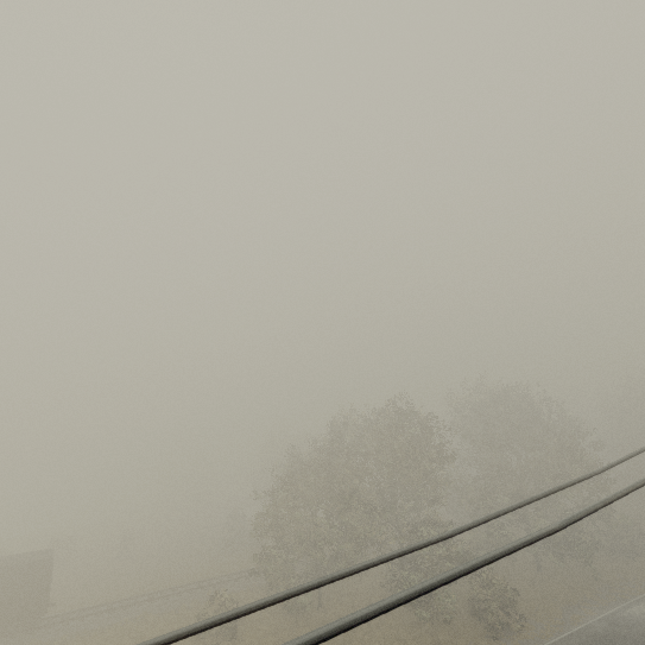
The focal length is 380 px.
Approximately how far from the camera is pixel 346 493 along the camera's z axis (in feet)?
93.3

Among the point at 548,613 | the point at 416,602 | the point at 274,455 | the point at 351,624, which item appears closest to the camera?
the point at 351,624

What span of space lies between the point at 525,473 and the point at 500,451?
3205 millimetres

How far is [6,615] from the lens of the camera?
24888 millimetres

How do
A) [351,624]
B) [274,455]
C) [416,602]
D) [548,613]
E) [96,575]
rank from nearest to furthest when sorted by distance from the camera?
[351,624] < [416,602] < [548,613] < [96,575] < [274,455]

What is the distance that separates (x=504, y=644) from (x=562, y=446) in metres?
17.3

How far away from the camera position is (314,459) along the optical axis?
30.0 metres

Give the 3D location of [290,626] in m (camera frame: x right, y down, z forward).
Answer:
(-2.30, 21.53, 26.01)

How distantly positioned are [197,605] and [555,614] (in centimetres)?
2663

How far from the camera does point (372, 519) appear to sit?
28578 millimetres

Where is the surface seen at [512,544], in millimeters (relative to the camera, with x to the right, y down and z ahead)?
(1611, 1927, 3284)

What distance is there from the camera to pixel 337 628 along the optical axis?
7.40 ft

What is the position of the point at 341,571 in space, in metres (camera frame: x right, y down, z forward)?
(0.18, 2.53, 3.76)

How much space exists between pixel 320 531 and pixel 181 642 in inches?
463

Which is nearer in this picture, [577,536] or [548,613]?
[548,613]

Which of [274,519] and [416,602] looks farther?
[274,519]

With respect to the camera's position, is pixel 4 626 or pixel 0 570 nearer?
pixel 0 570
